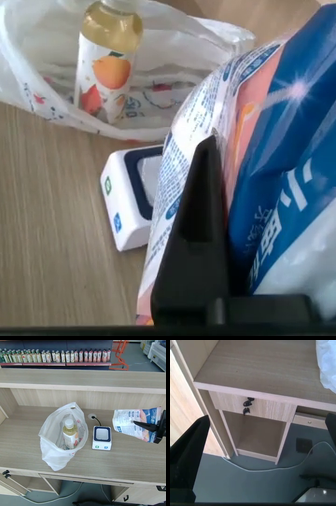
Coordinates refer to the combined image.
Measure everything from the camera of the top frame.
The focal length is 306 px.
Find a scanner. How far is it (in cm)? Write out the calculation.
Position in the image: (131, 194)
Endpoints: (117, 249), (134, 148)
Span in the image = sqrt((134 - 117)^2 + (249 - 148)^2) = 102 px
Real span ≈ 10.7 cm
Distance from the camera = focal length * real span / span in the image = 306 * 10.7 / 102 = 32.1 cm
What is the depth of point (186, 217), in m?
0.080
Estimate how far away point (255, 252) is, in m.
0.072
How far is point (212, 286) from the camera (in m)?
0.065
